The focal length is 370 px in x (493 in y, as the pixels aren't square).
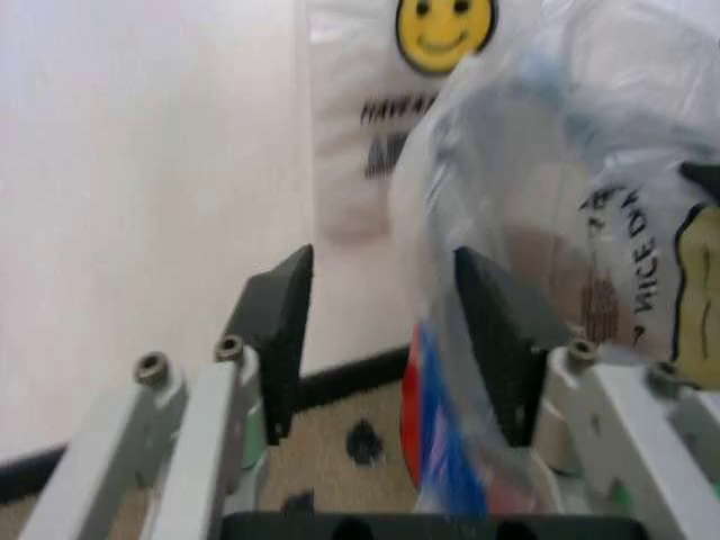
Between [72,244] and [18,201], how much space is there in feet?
0.17

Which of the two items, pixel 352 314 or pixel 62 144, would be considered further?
pixel 352 314

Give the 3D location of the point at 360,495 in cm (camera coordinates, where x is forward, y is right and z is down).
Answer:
(49.2, 0.3, 22.6)

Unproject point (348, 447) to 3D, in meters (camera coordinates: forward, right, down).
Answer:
(0.536, -0.015, 0.193)

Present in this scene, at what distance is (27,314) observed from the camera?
0.40 m

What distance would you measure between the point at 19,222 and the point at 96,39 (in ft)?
0.53

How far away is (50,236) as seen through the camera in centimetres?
37.9

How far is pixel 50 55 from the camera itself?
0.33 metres

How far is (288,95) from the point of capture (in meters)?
0.40

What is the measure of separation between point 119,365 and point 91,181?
180mm

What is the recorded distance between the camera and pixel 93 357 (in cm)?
44.3

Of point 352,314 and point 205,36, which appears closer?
point 205,36

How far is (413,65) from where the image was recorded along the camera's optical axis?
16.01 inches

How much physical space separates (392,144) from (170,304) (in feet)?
1.01

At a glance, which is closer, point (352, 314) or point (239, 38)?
point (239, 38)

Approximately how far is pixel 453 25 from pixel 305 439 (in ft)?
1.50

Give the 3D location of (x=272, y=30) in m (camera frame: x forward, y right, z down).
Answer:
(0.373, -0.088, -0.185)

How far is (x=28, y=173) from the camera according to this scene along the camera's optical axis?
0.35 m

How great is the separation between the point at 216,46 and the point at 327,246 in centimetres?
21.0

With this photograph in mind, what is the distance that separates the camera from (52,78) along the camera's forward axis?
33.2cm

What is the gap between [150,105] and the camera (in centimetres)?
36.3
